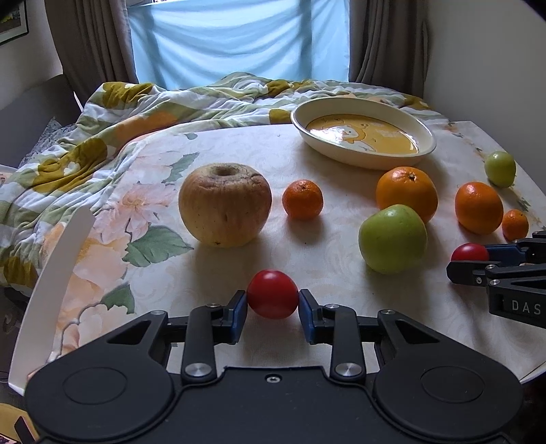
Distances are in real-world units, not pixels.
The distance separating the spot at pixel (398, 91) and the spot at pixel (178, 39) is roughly 134.2 cm.
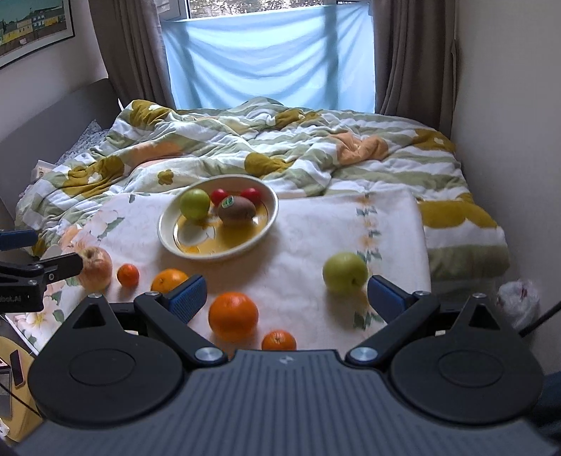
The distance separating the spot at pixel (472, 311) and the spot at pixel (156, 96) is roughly 180.8 cm.
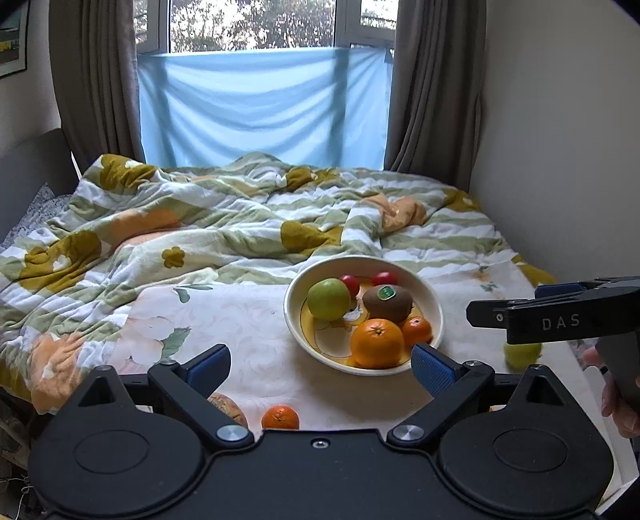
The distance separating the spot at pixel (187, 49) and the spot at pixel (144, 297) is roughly 138.9 cm.
